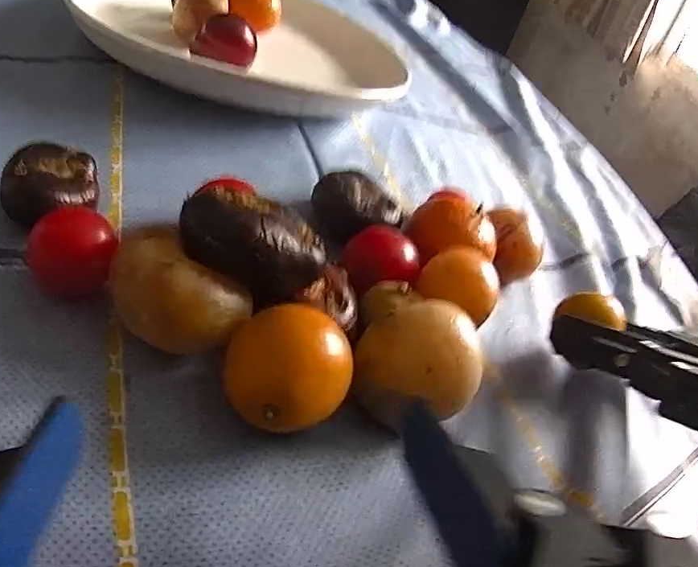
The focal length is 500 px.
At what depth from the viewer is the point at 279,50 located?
359mm

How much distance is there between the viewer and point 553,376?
0.763ft

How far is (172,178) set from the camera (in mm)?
213

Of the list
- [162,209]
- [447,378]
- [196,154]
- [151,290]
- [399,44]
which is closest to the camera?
[151,290]

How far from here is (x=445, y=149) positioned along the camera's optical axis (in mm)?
365

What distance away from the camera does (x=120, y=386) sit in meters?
0.14

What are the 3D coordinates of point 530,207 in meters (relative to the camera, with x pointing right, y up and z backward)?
(0.144, 0.058, -0.367)

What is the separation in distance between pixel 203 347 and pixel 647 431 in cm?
24.8

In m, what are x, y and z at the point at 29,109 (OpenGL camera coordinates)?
(-0.158, 0.091, -0.202)

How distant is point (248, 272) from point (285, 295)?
0.61 inches

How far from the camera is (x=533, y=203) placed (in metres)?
0.37

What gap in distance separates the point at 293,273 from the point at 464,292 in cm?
7.4

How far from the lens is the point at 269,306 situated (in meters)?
0.16

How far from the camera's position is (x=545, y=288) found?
29.4cm

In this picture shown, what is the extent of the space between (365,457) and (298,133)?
0.646ft

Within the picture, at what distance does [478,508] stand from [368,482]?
2.91 inches

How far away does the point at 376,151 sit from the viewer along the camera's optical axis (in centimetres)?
31.2

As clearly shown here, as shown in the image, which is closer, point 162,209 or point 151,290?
point 151,290

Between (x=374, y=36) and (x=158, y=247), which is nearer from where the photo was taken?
(x=158, y=247)

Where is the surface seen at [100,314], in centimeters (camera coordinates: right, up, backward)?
(-8.2, -1.1, -14.9)

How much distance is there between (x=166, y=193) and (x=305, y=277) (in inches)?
3.51

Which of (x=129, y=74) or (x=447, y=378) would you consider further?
(x=129, y=74)

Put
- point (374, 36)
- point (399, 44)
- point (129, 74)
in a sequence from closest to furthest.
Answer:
point (129, 74)
point (374, 36)
point (399, 44)
